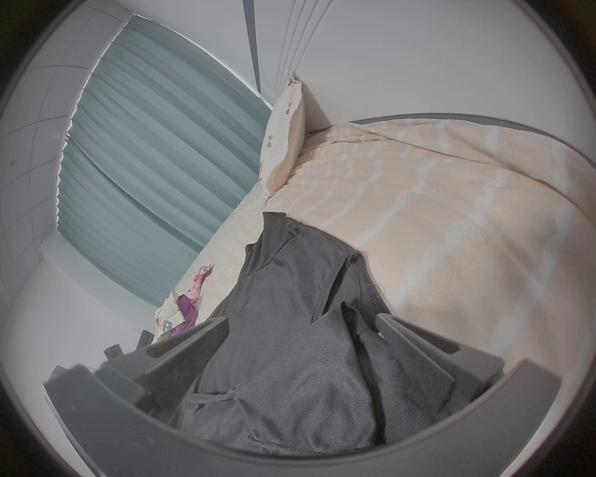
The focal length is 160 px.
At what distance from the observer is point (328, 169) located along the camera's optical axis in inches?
14.31

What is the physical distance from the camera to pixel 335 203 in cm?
26.5

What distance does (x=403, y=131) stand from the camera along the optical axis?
0.684 feet

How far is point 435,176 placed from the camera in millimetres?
140

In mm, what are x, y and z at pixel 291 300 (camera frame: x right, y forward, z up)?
(-8, 194, -77)

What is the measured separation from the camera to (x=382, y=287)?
0.129 meters

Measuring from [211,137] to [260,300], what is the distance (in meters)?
1.545

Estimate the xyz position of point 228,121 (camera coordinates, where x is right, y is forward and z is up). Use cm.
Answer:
(-60.4, 115.6, 103.0)

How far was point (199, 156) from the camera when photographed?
1241mm

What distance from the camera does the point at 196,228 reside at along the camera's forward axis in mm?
1576

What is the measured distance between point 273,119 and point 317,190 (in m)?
0.355

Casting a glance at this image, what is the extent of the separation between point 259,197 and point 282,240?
0.496 meters

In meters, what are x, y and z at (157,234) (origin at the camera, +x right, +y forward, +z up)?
(-1.558, 1.448, 0.046)

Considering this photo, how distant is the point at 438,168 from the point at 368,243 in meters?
0.127

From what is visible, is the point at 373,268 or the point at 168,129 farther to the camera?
the point at 168,129

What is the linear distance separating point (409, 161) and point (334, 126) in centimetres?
39.2

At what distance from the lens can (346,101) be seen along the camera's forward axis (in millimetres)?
305

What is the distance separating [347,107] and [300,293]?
17.32 inches

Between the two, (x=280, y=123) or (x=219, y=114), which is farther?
(x=219, y=114)

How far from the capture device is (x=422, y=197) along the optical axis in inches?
5.69

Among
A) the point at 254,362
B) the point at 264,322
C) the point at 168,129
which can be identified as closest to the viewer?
the point at 254,362

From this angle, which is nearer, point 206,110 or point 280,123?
point 280,123

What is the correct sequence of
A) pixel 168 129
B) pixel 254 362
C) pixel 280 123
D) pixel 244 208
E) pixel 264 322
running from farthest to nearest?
pixel 168 129 > pixel 244 208 > pixel 280 123 > pixel 264 322 > pixel 254 362
